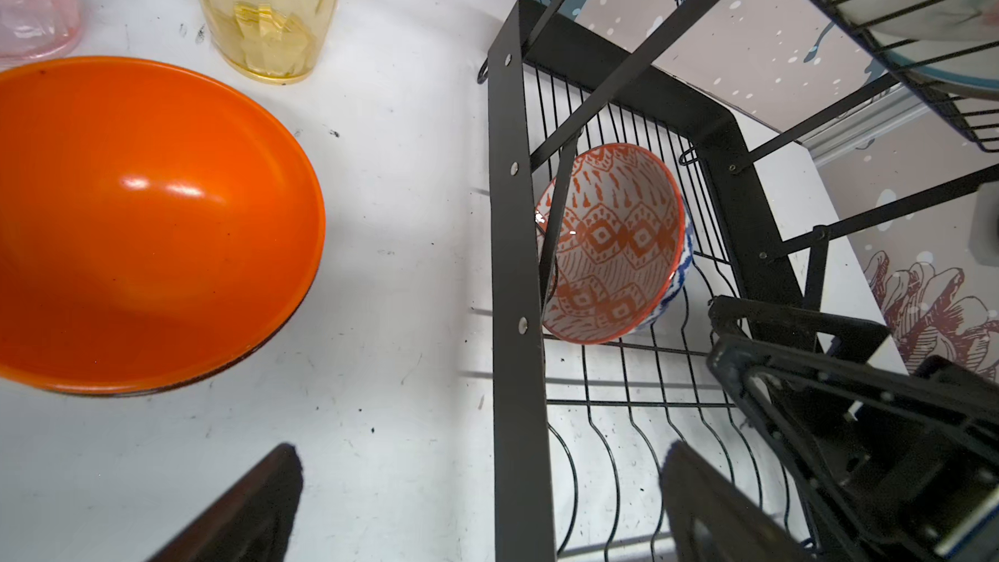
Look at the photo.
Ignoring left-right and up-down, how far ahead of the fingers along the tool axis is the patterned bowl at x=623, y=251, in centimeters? 16.8cm from the fingertips.
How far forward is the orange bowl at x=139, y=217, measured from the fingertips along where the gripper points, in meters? Around 0.088m forward.
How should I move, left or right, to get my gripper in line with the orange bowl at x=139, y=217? Left, judging by the image.
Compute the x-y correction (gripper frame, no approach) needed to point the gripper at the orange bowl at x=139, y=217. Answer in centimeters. It's 14.4cm left and 2.6cm up.
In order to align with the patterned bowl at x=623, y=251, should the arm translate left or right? Going by the photo, right.
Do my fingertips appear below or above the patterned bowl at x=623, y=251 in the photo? In the photo, the fingertips are below the patterned bowl at x=623, y=251.
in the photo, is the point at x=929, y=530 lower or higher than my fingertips The point at x=929, y=530 is lower in the photo.
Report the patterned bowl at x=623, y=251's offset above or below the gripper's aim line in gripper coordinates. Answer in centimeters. It's 3.3cm down in the gripper's frame.
